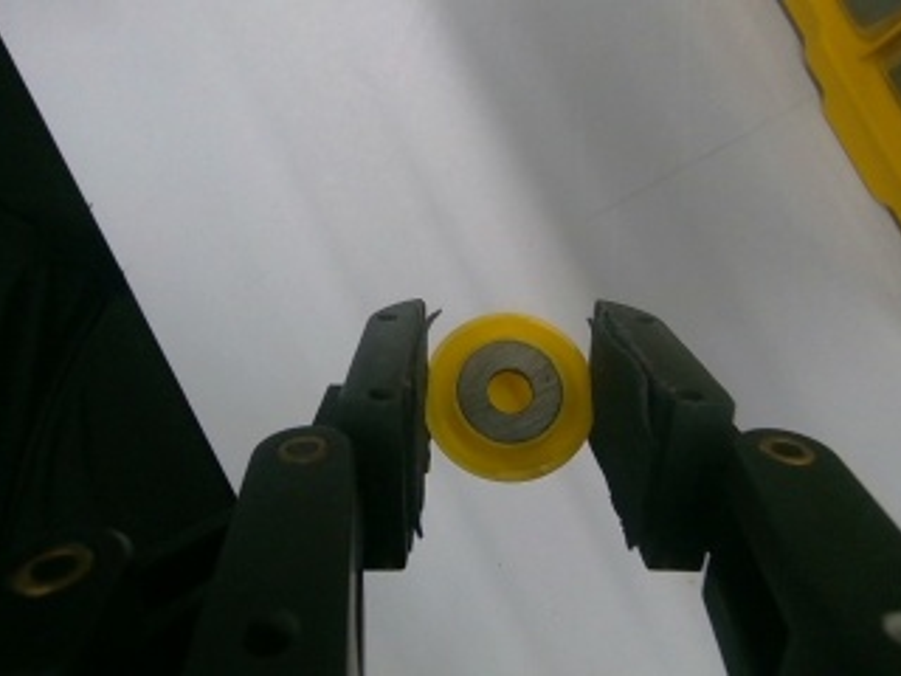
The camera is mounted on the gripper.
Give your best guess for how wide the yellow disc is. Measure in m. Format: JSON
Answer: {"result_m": 0.023}
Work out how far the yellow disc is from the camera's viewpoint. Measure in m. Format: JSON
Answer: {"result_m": 0.088}
